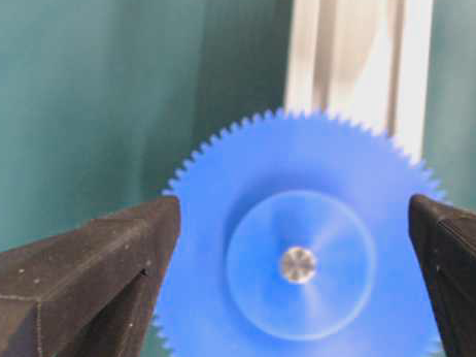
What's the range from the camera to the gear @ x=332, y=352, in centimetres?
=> 22.3
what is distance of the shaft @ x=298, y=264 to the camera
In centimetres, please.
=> 20.1
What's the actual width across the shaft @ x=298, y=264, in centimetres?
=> 1.1
